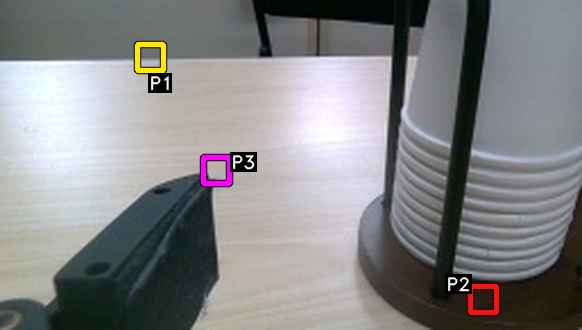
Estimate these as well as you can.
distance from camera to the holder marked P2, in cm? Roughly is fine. approximately 18 centimetres
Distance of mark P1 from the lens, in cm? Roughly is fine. approximately 155 centimetres
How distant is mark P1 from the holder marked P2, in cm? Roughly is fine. approximately 150 centimetres
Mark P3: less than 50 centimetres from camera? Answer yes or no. yes
